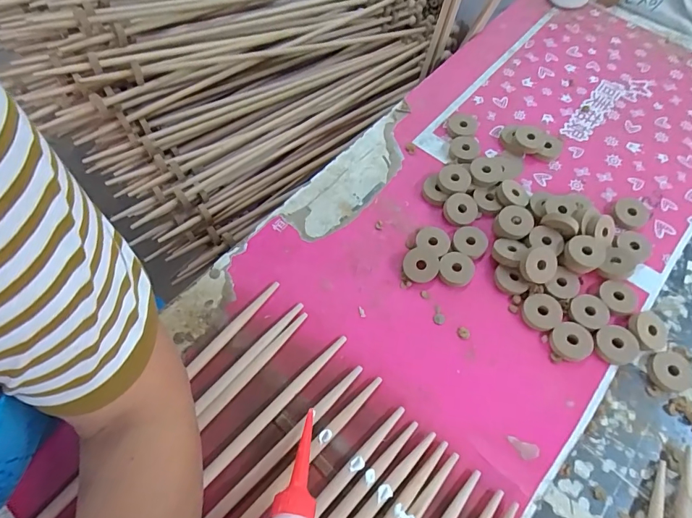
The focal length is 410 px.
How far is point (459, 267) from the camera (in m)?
0.404
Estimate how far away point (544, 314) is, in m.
0.385
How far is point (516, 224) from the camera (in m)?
0.418
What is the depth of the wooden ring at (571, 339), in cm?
37.6
